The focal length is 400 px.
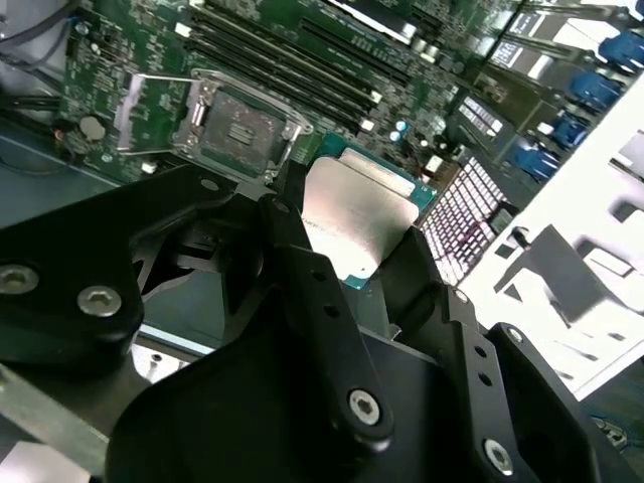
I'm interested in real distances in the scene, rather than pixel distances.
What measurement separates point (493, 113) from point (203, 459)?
254mm

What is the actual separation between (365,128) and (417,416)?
0.261m

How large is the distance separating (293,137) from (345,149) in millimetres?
204

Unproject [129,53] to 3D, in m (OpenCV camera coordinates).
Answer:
(-0.146, -0.142, 0.302)

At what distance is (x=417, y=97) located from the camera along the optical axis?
12.20 inches

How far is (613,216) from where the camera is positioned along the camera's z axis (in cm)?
37.2

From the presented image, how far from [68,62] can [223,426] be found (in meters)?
0.351

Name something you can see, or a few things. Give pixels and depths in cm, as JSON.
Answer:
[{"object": "open cpu socket", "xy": [236, 125], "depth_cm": 32.5}]

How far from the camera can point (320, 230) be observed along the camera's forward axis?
5.83 inches

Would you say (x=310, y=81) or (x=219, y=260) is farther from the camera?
(x=310, y=81)

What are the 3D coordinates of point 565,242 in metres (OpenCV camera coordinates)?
(0.194, 0.002, 0.314)

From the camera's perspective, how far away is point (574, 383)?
1.671 ft

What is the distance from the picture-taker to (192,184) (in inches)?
4.02

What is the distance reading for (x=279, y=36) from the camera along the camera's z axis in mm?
291

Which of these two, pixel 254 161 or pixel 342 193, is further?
pixel 254 161

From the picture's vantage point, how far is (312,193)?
140 mm

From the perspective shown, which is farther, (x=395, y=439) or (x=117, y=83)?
(x=117, y=83)

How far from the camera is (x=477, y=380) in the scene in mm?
81
